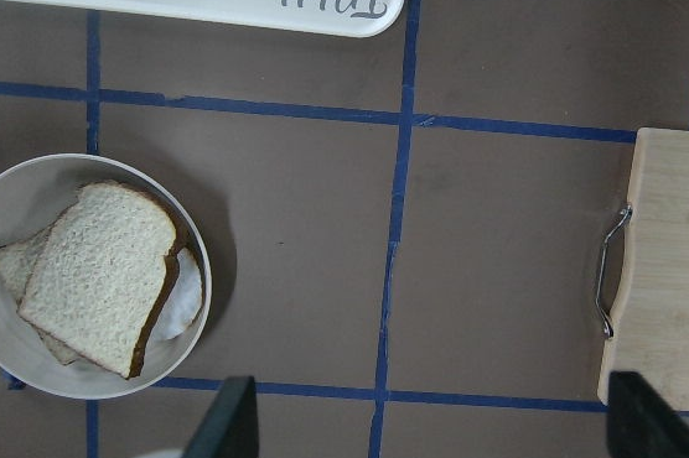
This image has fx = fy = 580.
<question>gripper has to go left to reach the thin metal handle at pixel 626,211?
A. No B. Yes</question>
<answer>A</answer>
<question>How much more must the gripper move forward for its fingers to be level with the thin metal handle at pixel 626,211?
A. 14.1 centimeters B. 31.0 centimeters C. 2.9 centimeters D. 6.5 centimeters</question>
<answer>B</answer>
